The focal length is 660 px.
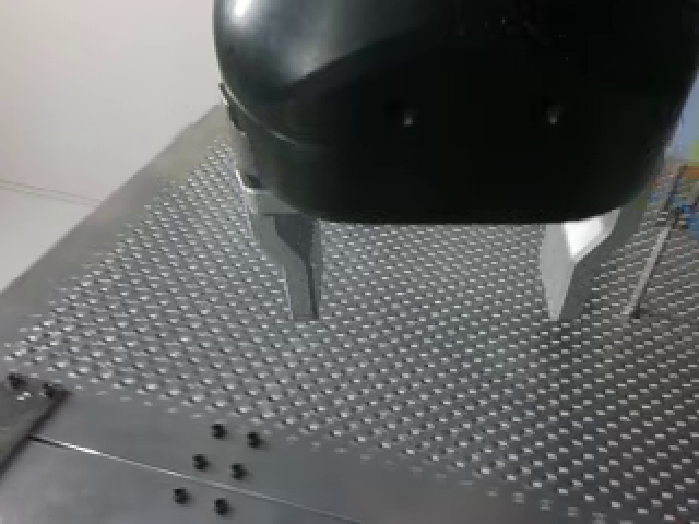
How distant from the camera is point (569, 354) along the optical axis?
0.616m

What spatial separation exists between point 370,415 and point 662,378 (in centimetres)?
27.9

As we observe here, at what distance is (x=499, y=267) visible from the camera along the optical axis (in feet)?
2.375

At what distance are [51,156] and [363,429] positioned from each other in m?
1.646

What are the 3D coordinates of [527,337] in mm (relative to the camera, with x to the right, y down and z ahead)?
(172, 73, 633)

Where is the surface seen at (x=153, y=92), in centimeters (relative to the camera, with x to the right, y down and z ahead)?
(-48.0, -41.7, 168.3)

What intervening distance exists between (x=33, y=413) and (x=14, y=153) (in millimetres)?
1614

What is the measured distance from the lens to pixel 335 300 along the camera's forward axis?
2.162ft

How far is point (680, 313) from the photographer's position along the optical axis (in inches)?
26.70

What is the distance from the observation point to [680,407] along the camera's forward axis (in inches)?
22.50

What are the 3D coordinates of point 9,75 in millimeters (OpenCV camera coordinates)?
(-868, -478, 1769)

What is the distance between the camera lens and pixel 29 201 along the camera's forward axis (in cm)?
196.3

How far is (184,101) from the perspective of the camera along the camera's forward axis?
5.500 ft

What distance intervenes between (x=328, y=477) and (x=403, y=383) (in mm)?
115

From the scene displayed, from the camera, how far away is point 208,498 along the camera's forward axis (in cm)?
47.3

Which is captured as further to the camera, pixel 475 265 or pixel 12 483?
pixel 475 265

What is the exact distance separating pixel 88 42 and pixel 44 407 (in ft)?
4.439

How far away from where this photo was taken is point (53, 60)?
1.707m

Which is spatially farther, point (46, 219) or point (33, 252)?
point (46, 219)

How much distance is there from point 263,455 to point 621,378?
12.99 inches

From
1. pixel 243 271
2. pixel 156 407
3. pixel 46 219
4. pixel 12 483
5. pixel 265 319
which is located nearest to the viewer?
pixel 12 483

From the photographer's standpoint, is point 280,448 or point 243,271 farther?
point 243,271

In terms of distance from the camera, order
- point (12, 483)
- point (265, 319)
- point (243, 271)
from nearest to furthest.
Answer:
point (12, 483)
point (265, 319)
point (243, 271)
